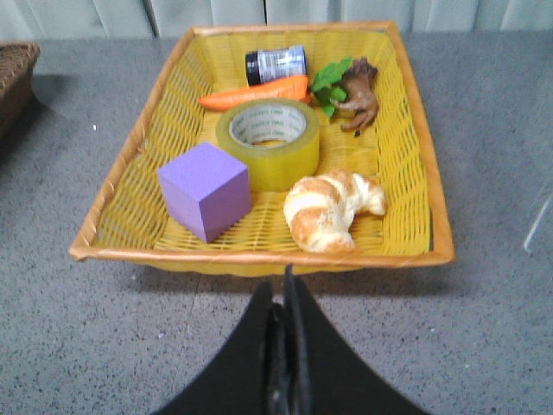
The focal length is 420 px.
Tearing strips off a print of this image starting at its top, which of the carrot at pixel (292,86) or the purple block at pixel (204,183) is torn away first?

the carrot

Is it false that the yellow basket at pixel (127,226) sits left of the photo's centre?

no

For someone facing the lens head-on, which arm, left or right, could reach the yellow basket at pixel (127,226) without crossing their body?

right

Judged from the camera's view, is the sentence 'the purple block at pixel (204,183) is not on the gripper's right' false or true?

true

